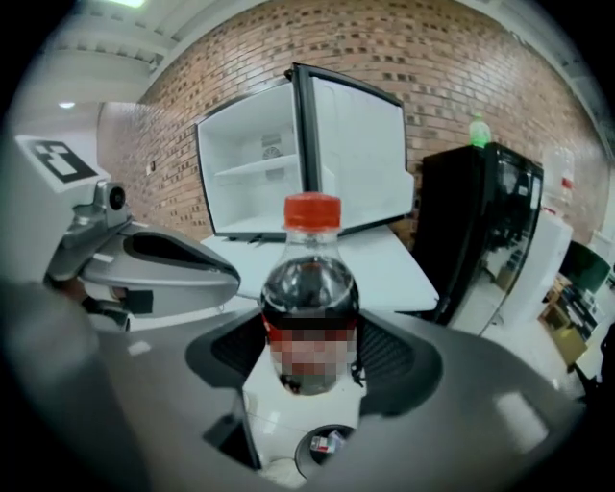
The dark soda bottle at pixel (309, 308) is how far from point (204, 166)?
Options: 60.2 centimetres | 30.5 centimetres | 15.5 centimetres | 118.6 centimetres
=> 60.2 centimetres
Check which of point (416, 217) and the dark soda bottle at pixel (309, 308) is farther from the camera.
Options: the dark soda bottle at pixel (309, 308) | point (416, 217)
=> point (416, 217)
Estimate the true distance between point (251, 172) and point (323, 186).
Options: 73.5 centimetres | 41.6 centimetres | 130.0 centimetres
=> 41.6 centimetres
I need to know: is point (277, 211) over 40 centimetres from the camera?
Options: Yes | No
=> Yes
Give the depth of point (204, 166) relative to the camera.
Options: 23.9 centimetres | 13.5 centimetres | 74.3 centimetres | 42.1 centimetres
=> 42.1 centimetres
Give me the direct distance from point (424, 132) to point (407, 190).
Options: 43.4 centimetres | 25.6 centimetres
=> 43.4 centimetres
what is distance of point (251, 172) to the camera
Options: 33.0 centimetres | 57.2 centimetres
=> 57.2 centimetres
Not the pixel distance, the real one: how far is point (416, 217) from point (277, 211)?
Options: 28.9 centimetres | 18.3 centimetres | 45.8 centimetres | 72.4 centimetres
=> 72.4 centimetres
